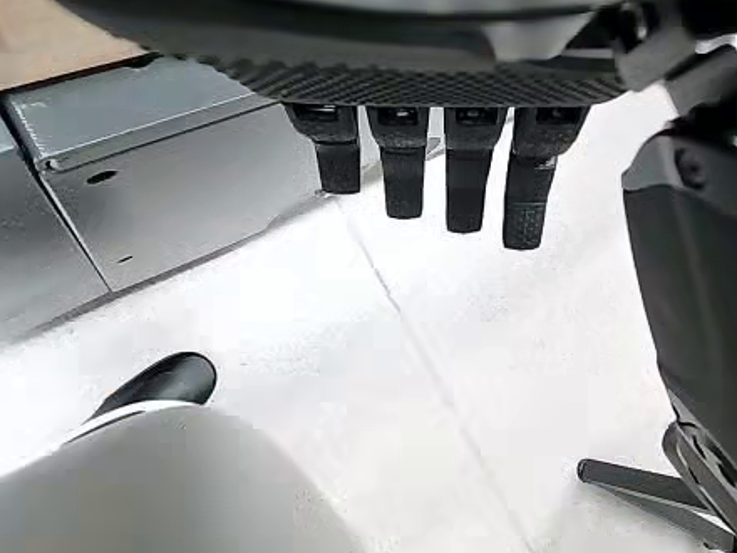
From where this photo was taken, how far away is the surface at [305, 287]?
I'd estimate 68.2 cm.
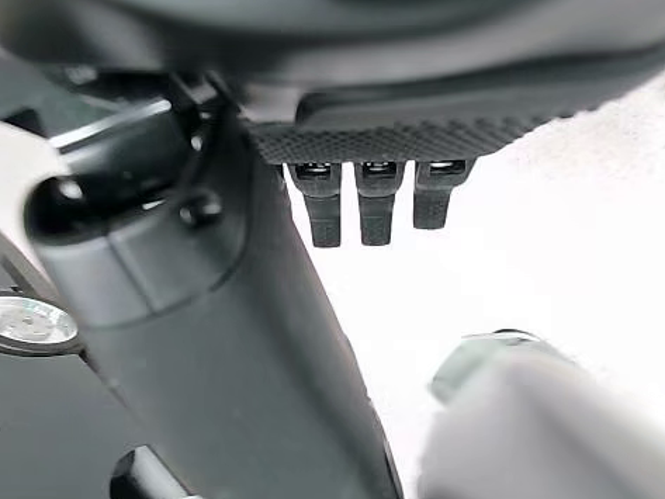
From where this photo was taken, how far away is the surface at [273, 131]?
I'd estimate 7.0 cm.
